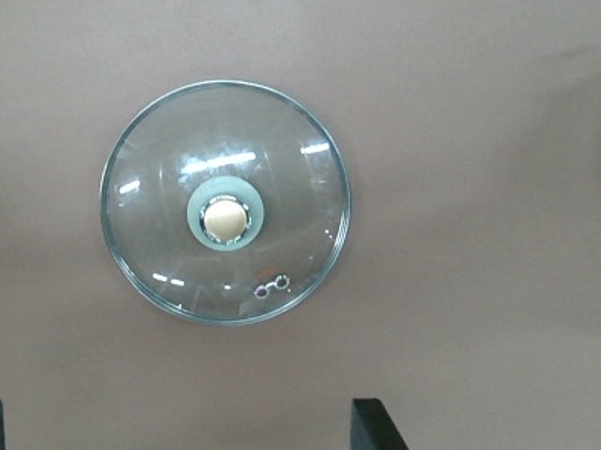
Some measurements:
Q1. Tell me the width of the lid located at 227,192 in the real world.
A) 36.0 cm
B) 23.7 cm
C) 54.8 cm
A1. B) 23.7 cm

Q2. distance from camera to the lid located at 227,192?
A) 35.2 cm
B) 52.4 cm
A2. B) 52.4 cm

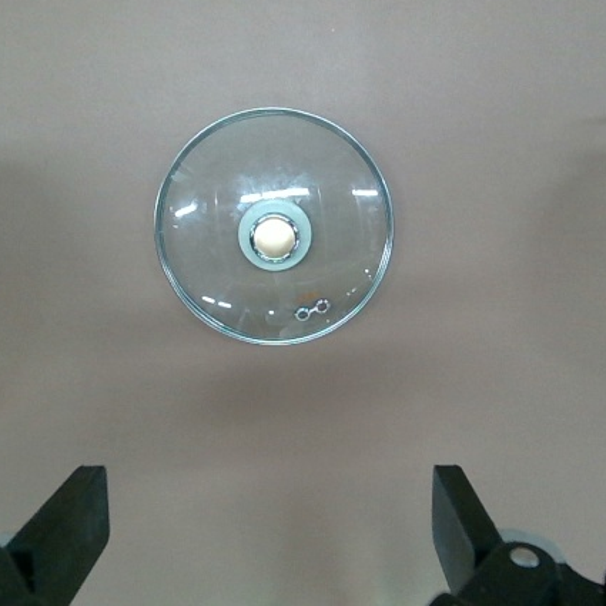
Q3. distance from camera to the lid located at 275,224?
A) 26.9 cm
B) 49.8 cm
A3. B) 49.8 cm

